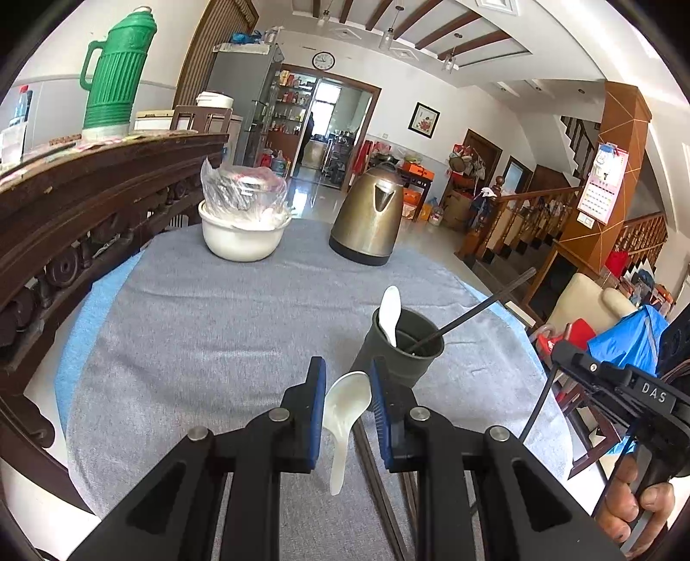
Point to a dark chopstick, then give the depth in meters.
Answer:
(475, 311), 0.252 meters

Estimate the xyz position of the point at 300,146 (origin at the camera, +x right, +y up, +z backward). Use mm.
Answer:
(-762, 2576, -3998)

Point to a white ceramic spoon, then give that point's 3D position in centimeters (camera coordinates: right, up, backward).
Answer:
(345, 410), at (0.0, -5.8, -12.7)

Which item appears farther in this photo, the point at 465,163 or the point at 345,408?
the point at 465,163

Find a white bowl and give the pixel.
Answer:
(242, 242)

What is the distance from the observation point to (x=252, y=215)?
40.2 centimetres

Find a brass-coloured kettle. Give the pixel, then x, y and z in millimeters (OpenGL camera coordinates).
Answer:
(367, 216), at (48, 172, -552)

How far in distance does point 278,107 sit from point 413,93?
2.326 metres

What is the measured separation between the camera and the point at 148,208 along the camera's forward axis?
1.348 ft

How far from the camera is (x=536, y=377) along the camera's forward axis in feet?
1.339

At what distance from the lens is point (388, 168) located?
1.787 ft

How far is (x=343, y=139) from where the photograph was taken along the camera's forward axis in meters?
4.241

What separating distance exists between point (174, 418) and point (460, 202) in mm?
5226

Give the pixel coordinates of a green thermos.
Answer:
[112,74]

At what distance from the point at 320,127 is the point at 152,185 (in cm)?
465.0

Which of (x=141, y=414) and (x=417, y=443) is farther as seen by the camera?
(x=141, y=414)

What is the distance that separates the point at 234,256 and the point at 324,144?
15.595 feet

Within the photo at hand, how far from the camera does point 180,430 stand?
0.188m

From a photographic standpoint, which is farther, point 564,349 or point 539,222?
point 539,222

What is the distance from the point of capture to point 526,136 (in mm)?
3868

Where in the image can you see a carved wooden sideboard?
(86, 203)

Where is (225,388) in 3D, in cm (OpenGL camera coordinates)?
(-12.5, -9.7, -24.7)

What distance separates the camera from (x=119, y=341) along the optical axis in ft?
0.746
